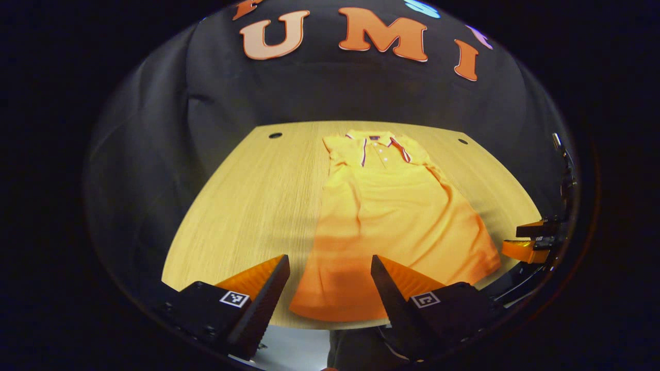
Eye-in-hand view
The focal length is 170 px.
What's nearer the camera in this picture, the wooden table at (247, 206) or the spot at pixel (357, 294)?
the spot at pixel (357, 294)
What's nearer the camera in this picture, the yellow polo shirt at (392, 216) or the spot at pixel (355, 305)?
the spot at pixel (355, 305)
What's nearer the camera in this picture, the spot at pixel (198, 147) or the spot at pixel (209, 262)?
the spot at pixel (209, 262)
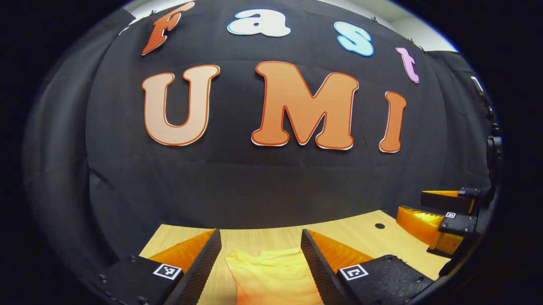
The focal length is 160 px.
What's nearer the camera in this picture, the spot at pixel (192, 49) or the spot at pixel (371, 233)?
the spot at pixel (192, 49)
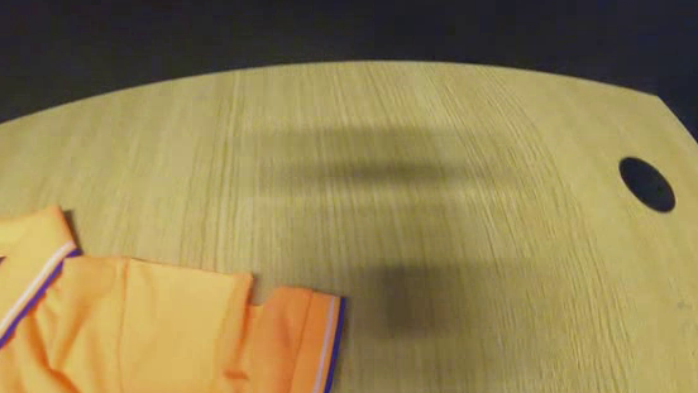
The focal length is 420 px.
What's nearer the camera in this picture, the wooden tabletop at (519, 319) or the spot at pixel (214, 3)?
the wooden tabletop at (519, 319)
